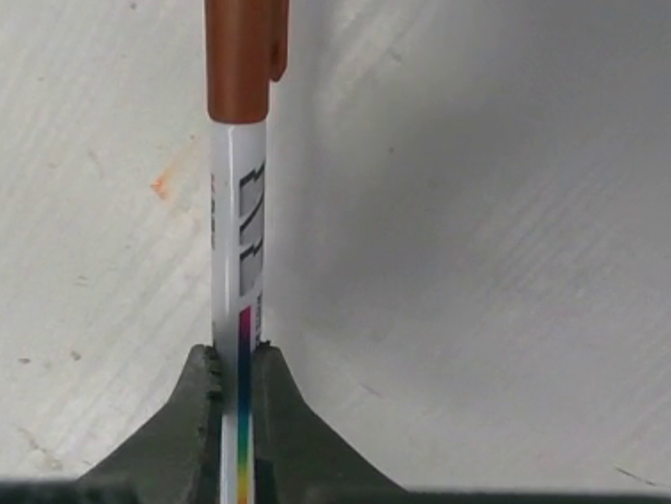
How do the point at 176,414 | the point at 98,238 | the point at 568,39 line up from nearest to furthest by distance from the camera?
1. the point at 176,414
2. the point at 568,39
3. the point at 98,238

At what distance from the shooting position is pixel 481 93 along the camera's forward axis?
148 mm

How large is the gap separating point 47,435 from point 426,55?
0.147m

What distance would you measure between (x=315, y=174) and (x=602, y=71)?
0.061m

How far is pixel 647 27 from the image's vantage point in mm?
140

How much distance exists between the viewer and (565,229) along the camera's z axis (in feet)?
0.505

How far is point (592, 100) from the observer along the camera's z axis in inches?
5.72

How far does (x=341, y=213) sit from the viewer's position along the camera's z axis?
15.9 centimetres

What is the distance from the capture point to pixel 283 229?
16.2 centimetres

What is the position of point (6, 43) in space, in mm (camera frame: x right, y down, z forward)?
(-78, -50, 158)

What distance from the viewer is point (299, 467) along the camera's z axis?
0.082 metres

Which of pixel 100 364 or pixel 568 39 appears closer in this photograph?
pixel 568 39

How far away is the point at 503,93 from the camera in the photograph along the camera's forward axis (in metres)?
0.147

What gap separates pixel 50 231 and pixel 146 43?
0.180 ft

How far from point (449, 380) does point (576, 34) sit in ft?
0.262

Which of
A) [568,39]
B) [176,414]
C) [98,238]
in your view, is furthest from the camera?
[98,238]

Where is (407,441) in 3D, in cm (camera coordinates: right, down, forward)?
(1.8, 4.8, 17.5)

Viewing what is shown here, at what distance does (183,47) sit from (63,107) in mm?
34

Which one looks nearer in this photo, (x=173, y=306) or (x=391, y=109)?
(x=391, y=109)

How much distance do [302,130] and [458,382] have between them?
7.0 cm

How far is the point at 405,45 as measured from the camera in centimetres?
14.7

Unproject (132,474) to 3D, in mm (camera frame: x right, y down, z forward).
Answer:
(-24, 26, 77)
